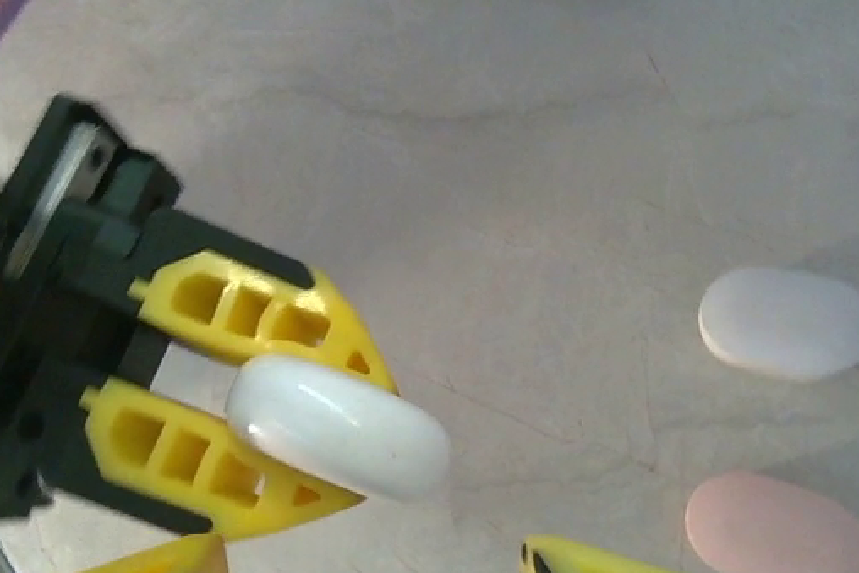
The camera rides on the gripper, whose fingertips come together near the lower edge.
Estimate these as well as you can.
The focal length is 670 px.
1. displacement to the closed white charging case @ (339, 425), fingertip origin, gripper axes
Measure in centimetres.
0.6 left, 0.0 up and 3.5 forward
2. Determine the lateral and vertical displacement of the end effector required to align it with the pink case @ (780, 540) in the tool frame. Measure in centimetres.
14.8 right and 10.3 down
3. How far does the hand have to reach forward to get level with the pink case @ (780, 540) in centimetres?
11.1
